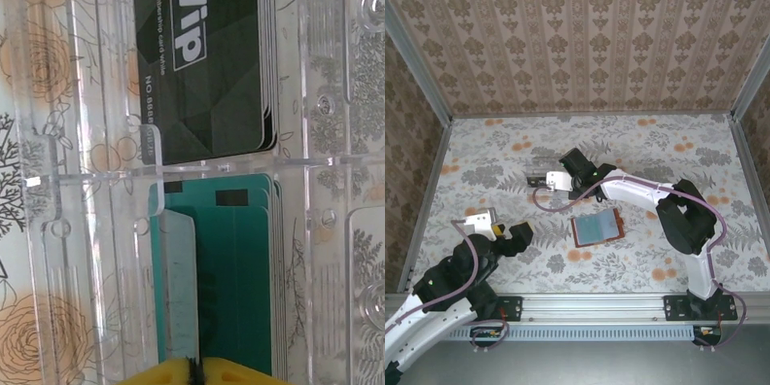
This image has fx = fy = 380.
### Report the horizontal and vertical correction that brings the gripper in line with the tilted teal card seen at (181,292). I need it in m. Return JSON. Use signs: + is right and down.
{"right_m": -0.004, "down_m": -0.012}

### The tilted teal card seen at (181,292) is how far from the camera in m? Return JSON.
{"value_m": 0.106}

